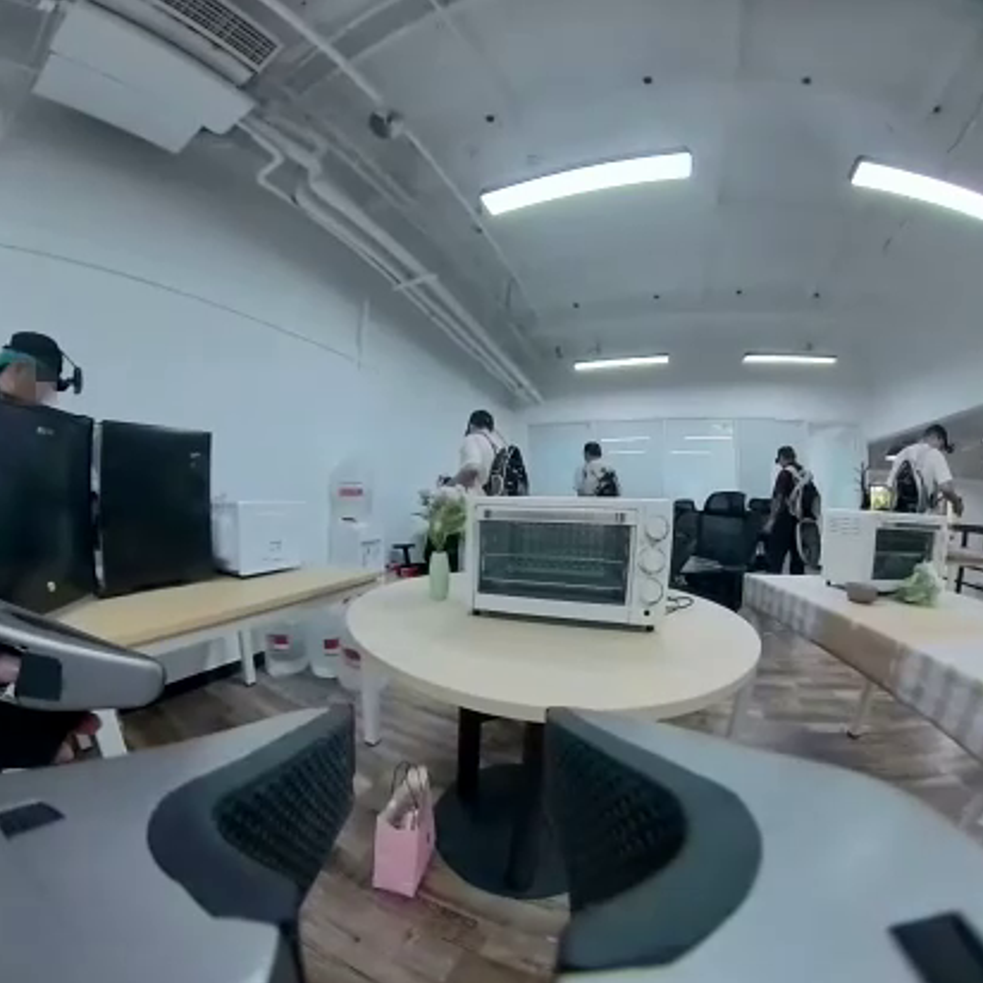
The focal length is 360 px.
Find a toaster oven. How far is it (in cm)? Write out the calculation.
Position in the image: (566, 561)
Edges: (466, 560), (666, 564)
Size in the image = sqrt((666 - 466)^2 + (564 - 560)^2) = 200 px
Physical size ≈ 44.2 cm
Depth = focal length * physical size / size in the image = 360 * 44.2 / 200 = 79.6 cm
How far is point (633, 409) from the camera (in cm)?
533.0
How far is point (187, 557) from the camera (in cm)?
109.8
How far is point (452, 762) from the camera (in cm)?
142.1
